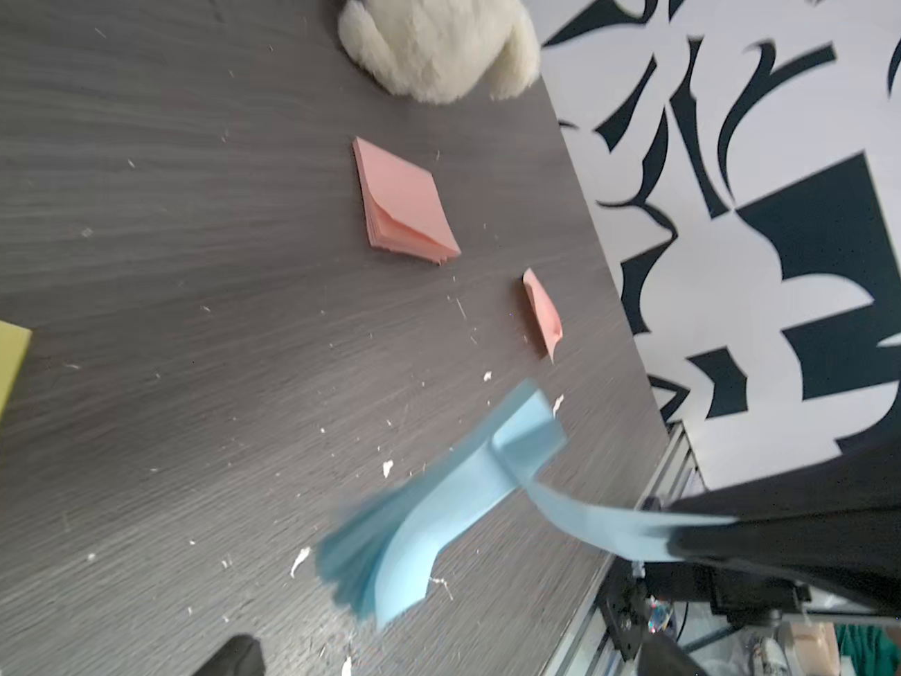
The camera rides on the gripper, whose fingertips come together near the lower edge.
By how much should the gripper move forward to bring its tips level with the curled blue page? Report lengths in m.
0.038
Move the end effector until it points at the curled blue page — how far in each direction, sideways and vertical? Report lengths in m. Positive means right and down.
0.018, -0.022
